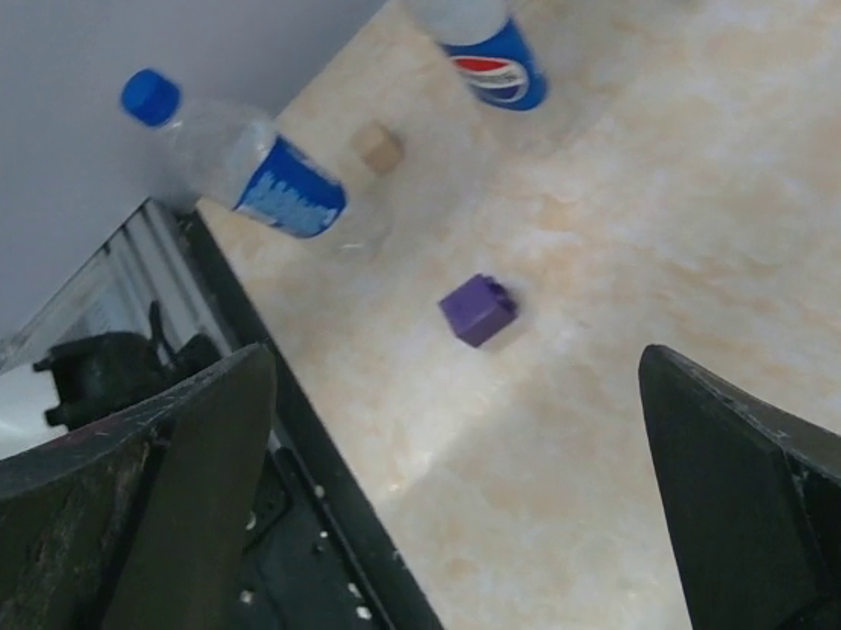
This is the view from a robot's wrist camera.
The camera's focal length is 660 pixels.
To place the purple cube at x=481, y=308 at the bottle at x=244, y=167, the robot would have to move it horizontally to the left in the image.
In image terms, the vertical direction the bottle must move to reach the purple cube at x=481, y=308 is down.
